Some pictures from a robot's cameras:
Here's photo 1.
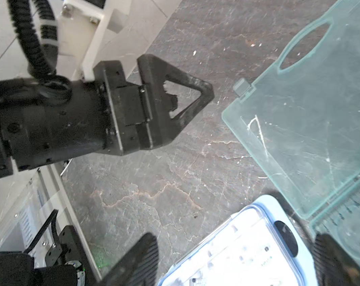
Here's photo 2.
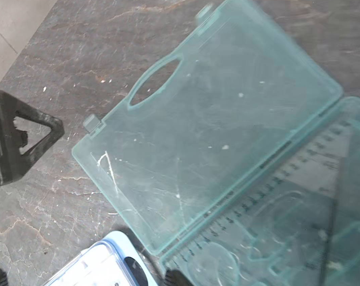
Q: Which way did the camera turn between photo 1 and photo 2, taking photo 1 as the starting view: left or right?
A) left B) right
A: B
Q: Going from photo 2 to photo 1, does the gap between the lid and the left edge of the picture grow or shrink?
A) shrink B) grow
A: B
